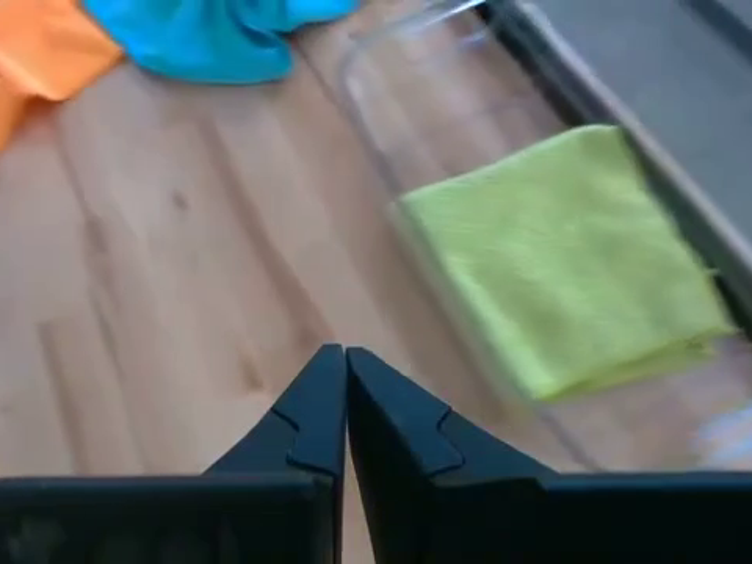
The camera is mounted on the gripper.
Q: Would the green towel at x=577, y=274 go between two walls 6 centimetres apart? Return a boolean.
A: False
Q: Give me the range from the camera to the green towel at x=577, y=274. Use cm. Roughly is fine. Say it as you would aloud.
A: Thirty centimetres
